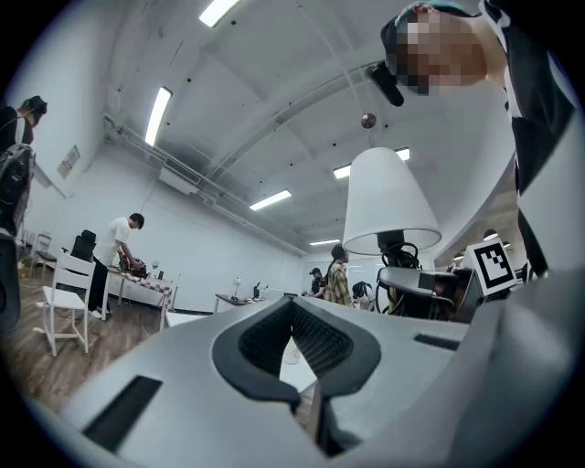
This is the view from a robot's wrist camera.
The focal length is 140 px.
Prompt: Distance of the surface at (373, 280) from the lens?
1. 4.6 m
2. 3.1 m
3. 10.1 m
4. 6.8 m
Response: 1

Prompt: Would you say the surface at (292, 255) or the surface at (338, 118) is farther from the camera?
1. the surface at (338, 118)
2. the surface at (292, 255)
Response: 2

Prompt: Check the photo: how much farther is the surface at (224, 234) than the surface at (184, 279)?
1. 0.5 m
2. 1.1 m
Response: 2

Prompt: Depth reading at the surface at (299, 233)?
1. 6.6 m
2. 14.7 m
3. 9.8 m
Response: 1

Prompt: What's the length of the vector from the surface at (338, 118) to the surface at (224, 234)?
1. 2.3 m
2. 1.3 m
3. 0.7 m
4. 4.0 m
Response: 4

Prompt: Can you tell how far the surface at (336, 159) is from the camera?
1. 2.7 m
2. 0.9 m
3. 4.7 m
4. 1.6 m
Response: 1

